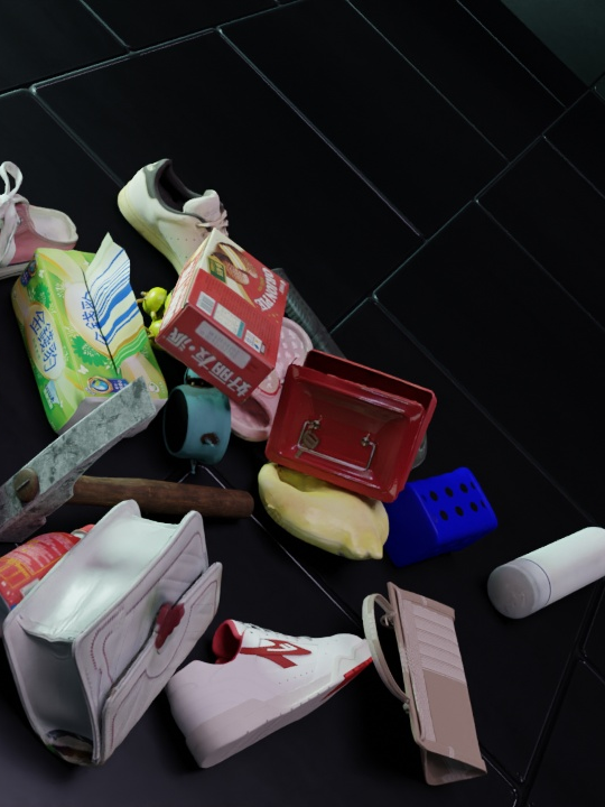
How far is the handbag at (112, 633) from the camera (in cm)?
86.3
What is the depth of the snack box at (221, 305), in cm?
111.6
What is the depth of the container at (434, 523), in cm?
120.6
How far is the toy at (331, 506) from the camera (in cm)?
112.9
